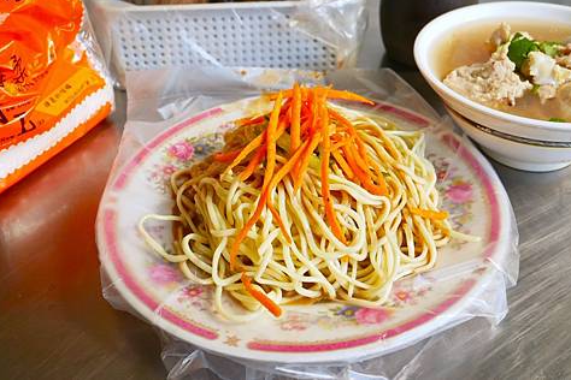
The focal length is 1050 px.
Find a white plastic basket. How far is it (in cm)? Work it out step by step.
Position in the image: (228, 21)
Edge pixels: (90, 16), (365, 23)
Span in the image = √((365 - 90)² + (23 - 16)²) = 275 px
Physical span ≈ 19.2 cm
Depth = focal length × physical span / span in the image = 1050 × 19.2 / 275 = 73.3 cm
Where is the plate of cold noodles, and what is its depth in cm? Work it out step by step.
Position in the image: (302, 226)
Edge pixels: (96, 230), (508, 223)
Span in the image = √((508 - 96)² + (230 - 223)²) = 412 px
Physical span ≈ 23.5 cm
Depth = focal length × physical span / span in the image = 1050 × 23.5 / 412 = 59.9 cm
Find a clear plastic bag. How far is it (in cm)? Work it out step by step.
Position in the image: (404, 352)
Edge pixels: (115, 161), (505, 298)
Span in the image = √((505 - 115)² + (298 - 161)²) = 413 px
Physical span ≈ 23.3 cm
Depth = focal length × physical span / span in the image = 1050 × 23.3 / 413 = 59.2 cm
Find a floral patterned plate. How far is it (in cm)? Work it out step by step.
Position in the image: (317, 319)
Edge pixels: (100, 250), (501, 261)
Span in the image = √((501 - 100)² + (261 - 250)²) = 401 px
Physical span ≈ 21.6 cm
Depth = focal length × physical span / span in the image = 1050 × 21.6 / 401 = 56.6 cm
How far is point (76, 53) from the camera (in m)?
0.685
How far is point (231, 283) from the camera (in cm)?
57.5
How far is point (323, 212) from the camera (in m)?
0.603
